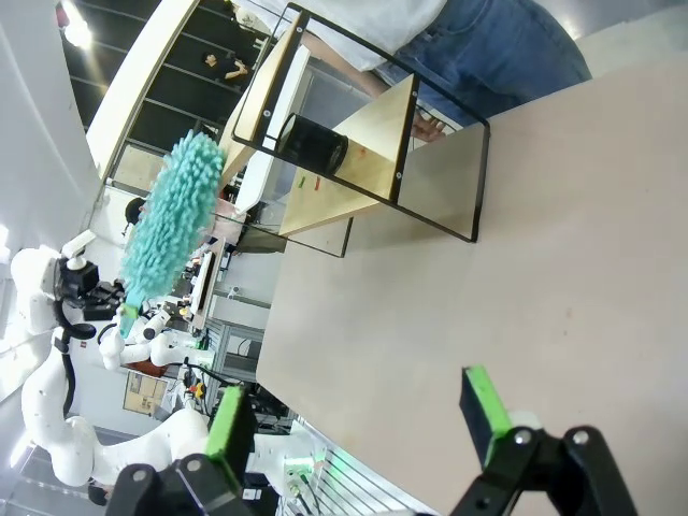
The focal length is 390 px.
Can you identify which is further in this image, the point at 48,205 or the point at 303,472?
the point at 48,205

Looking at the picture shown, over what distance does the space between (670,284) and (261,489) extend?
96.04 inches

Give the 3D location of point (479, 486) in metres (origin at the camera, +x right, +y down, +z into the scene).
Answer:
(0.032, 0.053, 0.078)

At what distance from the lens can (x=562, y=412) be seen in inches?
13.55

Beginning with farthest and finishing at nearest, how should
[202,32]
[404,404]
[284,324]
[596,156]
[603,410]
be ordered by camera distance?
1. [202,32]
2. [284,324]
3. [404,404]
4. [596,156]
5. [603,410]

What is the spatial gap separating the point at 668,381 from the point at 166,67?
5.940m

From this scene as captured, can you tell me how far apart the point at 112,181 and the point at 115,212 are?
433 millimetres

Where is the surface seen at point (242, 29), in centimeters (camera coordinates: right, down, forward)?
(-156.0, -359.9, 501.2)

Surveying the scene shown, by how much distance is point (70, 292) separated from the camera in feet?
1.992

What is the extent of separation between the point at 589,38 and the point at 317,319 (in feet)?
5.211

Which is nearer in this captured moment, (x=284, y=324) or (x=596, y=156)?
(x=596, y=156)

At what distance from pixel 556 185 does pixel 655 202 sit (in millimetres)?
142

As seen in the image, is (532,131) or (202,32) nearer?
(532,131)

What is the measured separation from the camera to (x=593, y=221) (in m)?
0.373

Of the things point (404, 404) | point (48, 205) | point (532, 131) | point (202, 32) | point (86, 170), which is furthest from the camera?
point (202, 32)

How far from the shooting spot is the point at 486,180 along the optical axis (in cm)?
54.8

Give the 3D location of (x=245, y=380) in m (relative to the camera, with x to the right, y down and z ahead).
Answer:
(-0.670, 0.772, 2.491)

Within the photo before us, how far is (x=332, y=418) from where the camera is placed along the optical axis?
2.395ft

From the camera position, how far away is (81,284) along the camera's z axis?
600 mm

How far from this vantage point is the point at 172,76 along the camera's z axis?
4.660 m

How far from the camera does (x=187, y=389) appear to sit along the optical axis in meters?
2.500

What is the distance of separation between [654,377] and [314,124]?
1.996 ft

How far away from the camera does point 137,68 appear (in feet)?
14.104
